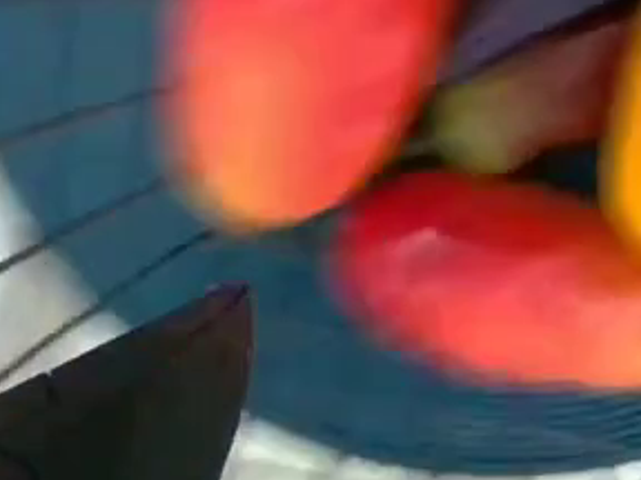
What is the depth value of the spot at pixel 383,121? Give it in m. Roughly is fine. ~0.17m.
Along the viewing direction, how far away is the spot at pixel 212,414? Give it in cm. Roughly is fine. ~10cm.
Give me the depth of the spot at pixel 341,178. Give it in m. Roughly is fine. ~0.18m.
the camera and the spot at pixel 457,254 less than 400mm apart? Yes.
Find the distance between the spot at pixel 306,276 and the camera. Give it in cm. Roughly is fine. ~26cm.
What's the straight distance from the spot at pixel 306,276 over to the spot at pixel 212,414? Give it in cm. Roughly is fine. ~17cm.
